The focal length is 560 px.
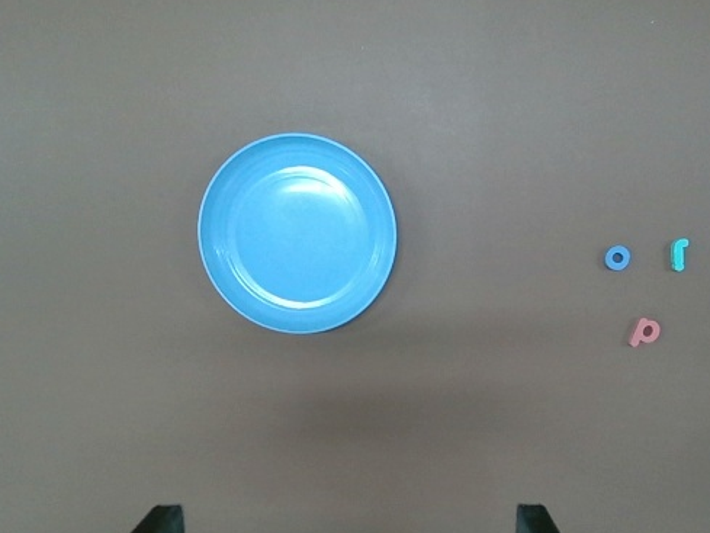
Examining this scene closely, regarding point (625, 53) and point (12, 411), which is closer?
point (625, 53)

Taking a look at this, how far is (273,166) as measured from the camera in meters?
0.575

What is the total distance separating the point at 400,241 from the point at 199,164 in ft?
0.715

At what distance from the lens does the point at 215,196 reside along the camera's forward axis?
57.2cm

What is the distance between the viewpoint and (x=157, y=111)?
585mm

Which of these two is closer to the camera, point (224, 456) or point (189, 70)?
point (189, 70)

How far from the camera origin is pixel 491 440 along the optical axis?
59.7 centimetres

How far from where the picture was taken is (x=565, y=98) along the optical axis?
555mm

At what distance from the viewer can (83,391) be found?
2.049 ft

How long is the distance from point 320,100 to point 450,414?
0.353 metres

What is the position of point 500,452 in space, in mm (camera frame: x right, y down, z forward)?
(160, 204, 597)

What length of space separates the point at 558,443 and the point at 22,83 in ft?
2.198

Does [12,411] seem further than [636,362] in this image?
Yes

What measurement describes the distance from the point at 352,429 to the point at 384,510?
0.337 ft

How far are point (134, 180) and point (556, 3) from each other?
1.490 feet

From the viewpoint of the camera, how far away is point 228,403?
24.15 inches

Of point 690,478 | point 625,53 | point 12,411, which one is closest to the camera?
point 625,53

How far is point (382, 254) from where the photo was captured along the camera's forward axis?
0.571m

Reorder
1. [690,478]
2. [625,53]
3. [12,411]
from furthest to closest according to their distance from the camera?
[12,411] → [690,478] → [625,53]

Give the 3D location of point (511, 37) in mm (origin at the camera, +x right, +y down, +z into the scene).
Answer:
(153, -223, 552)

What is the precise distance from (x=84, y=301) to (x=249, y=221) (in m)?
0.200

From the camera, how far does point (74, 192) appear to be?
60.1 centimetres

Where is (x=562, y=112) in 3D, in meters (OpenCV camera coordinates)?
(0.206, -0.152, 0.556)
